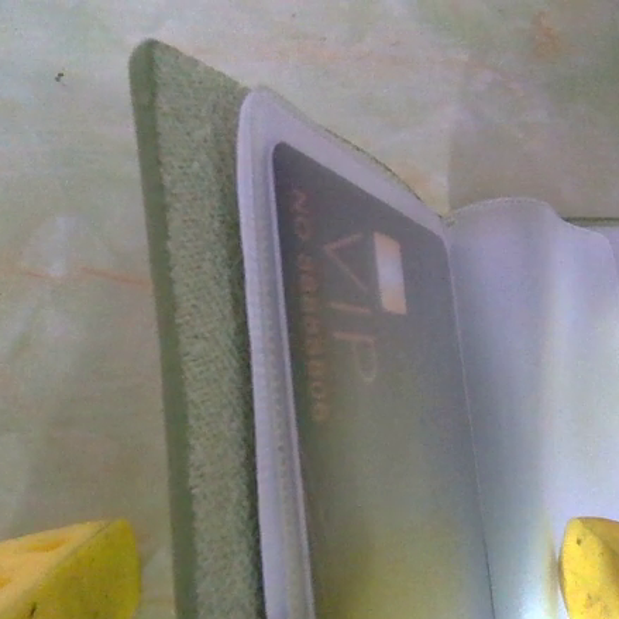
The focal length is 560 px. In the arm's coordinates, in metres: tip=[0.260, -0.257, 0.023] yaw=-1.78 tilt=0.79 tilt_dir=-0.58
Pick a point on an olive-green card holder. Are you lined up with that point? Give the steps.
Olive-green card holder: pixel (191, 423)
Spot straight below the gripper: (344, 511)
Offset right in the image ≈ -0.029 m
Offset up in the image ≈ 0.011 m
Image right, in the arm's axes = (cos(yaw), sin(yaw)) = (cos(-1.78), sin(-1.78)) = (-0.208, -0.978)
Image up, in the arm's axes = (-sin(yaw), cos(yaw)) = (0.978, -0.208)
Move = offset right × image right + offset up × image up = -0.029 × (-0.208, -0.978) + 0.011 × (0.978, -0.208) = (0.017, 0.026) m
Goal = tip + move = (0.260, -0.257) + (0.017, 0.026) = (0.277, -0.231) m
Length of the move = √(0.017² + 0.026²) = 0.031 m
Lined up (within 0.02 m)? 0.031 ≥ 0.02, so no
